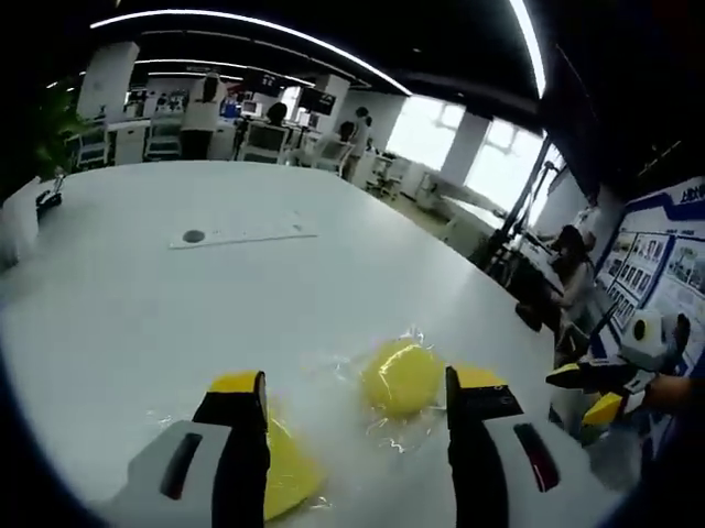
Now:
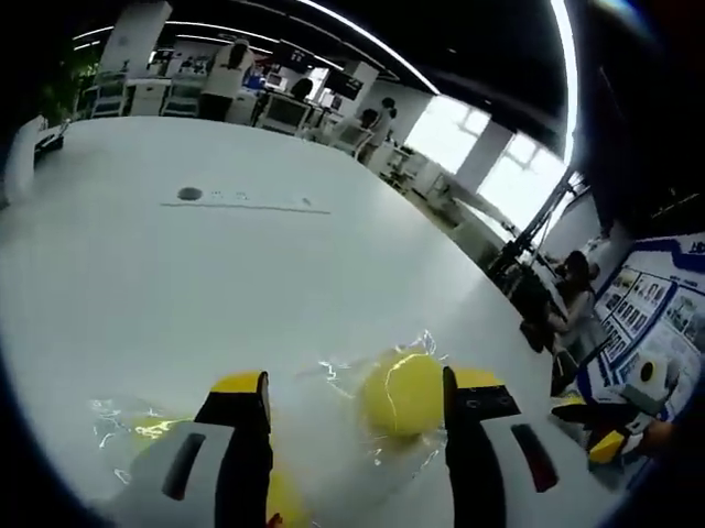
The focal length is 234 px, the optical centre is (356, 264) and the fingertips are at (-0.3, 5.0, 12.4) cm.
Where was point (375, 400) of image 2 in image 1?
[373, 387]
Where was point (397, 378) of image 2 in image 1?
[393, 367]
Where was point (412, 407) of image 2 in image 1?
[408, 391]
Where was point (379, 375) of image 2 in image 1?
[377, 366]
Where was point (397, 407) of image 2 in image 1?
[393, 392]
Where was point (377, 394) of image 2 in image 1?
[374, 381]
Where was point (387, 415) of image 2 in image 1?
[384, 399]
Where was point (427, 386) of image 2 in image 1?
[422, 372]
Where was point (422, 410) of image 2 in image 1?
[417, 393]
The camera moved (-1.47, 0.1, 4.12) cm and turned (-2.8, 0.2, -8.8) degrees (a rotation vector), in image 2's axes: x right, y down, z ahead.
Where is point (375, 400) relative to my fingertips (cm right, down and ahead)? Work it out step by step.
In image 1: (373, 387)
Lens distortion: too large to triangulate
Estimated depth ≈ 15.2 cm
Right of the camera ≈ 1.4 cm
Down from the camera ≈ 10.2 cm
From the fingertips = (right, down, depth) - fingertips = (1.4, 10.2, 15.2) - (-0.3, 5.0, 12.4) = (1.7, 5.2, 2.8) cm
Between the fingers? no
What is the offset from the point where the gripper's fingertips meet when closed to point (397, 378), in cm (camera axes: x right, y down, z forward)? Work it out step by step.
In image 1: (393, 367)
Lens distortion: too large to triangulate
Estimated depth ≈ 16.7 cm
Right of the camera ≈ 3.2 cm
Down from the camera ≈ 9.1 cm
From the fingertips = (right, down, depth) - fingertips = (3.2, 9.1, 16.7) - (-0.3, 5.0, 12.4) = (3.5, 4.1, 4.3) cm
Between the fingers? no
